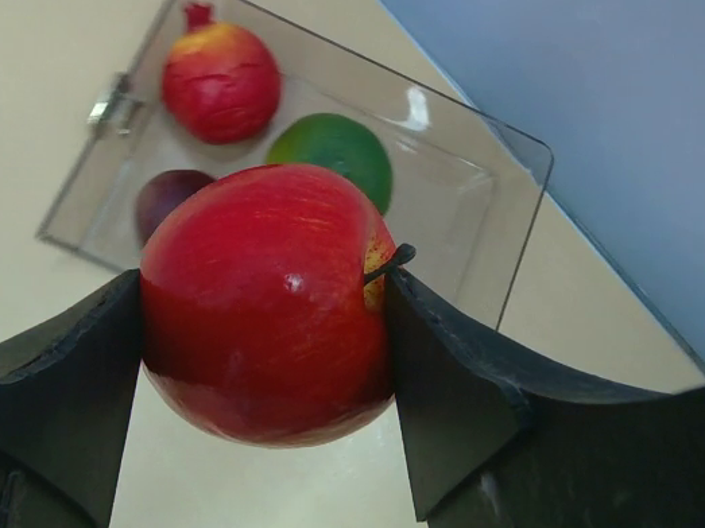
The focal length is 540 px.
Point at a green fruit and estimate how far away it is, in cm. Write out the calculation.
Position in the image: (332, 142)
Opposite edges: (286, 131), (391, 177)
Size in the image = sqrt((391 - 286)^2 + (177 - 131)^2) = 115 px
Real size: about 6.3 cm
Distance from the camera = focal length * real size / size in the image = 540 * 6.3 / 115 = 29.6 cm
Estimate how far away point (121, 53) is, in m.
0.335
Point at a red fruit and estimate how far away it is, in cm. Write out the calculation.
Position in the image: (221, 76)
Opposite edges: (172, 49), (271, 117)
Size in the image = sqrt((271 - 172)^2 + (117 - 49)^2) = 120 px
Real size: about 6.2 cm
Distance from the camera = focal length * real size / size in the image = 540 * 6.2 / 120 = 27.9 cm
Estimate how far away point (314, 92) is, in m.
0.344
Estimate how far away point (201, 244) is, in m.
0.125
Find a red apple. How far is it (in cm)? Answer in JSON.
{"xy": [266, 344], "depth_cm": 11.6}
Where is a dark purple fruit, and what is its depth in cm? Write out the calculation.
Position in the image: (165, 193)
Opposite edges: (135, 222), (193, 170)
Size in the image = sqrt((193 - 135)^2 + (222 - 170)^2) = 78 px
Real size: about 4.1 cm
Distance from the camera = focal length * real size / size in the image = 540 * 4.1 / 78 = 28.4 cm
